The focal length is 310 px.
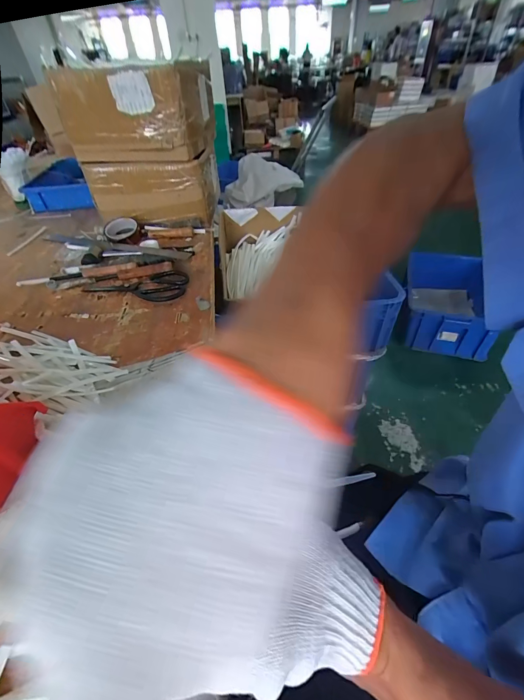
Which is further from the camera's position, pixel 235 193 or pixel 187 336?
pixel 235 193

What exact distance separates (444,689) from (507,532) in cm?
14.2

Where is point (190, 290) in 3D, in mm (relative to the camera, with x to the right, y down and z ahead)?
(-160, -132, 683)

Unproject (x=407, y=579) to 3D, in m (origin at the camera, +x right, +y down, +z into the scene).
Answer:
(0.175, 0.276, 0.369)

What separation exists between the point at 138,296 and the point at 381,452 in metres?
1.079

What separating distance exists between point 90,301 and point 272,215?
0.620 m

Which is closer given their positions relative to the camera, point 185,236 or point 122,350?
point 122,350

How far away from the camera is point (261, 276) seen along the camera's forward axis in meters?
0.981

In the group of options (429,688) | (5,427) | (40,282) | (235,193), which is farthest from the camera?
(235,193)

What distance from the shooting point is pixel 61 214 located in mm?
1169

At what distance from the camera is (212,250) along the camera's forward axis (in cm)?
83.3

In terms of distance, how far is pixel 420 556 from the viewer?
378 millimetres

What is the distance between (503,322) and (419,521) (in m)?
0.310

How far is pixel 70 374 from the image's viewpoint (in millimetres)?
482

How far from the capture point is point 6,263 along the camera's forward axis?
33.04 inches

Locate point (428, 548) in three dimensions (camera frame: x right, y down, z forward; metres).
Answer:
(0.205, 0.244, 0.379)

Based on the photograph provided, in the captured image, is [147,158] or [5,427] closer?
[5,427]

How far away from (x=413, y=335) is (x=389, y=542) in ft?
4.489

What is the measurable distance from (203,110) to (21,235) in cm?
71.1

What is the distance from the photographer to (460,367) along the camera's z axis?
1.612m

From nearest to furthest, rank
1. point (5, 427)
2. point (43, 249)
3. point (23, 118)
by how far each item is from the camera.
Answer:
1. point (5, 427)
2. point (43, 249)
3. point (23, 118)

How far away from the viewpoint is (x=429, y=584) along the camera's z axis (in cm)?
35.3

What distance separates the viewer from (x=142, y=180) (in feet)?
2.974
